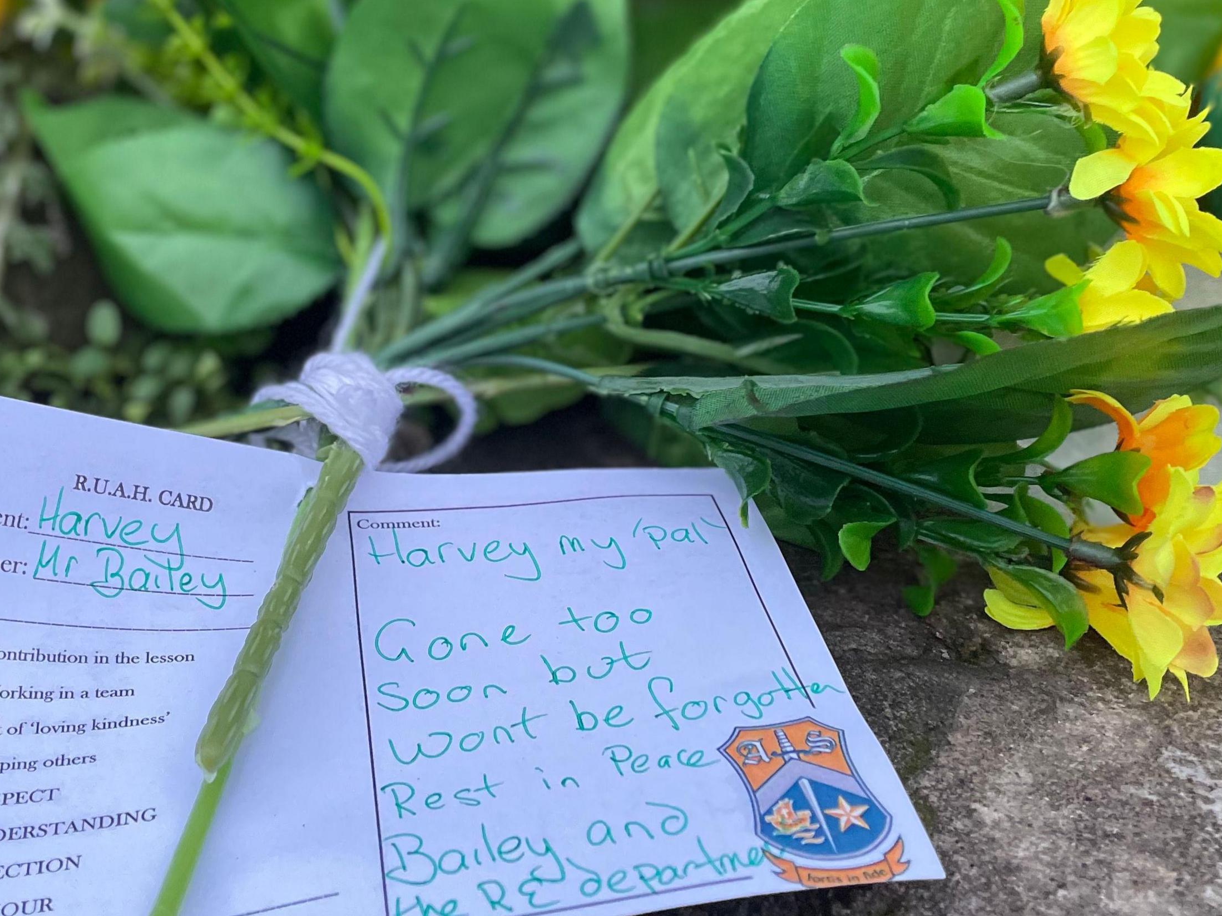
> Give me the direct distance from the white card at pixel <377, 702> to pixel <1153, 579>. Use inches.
roughly 4.2 inches
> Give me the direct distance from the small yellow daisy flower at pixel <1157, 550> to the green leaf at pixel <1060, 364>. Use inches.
roughly 1.1 inches
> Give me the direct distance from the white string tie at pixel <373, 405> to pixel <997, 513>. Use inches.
roughly 3.6 inches
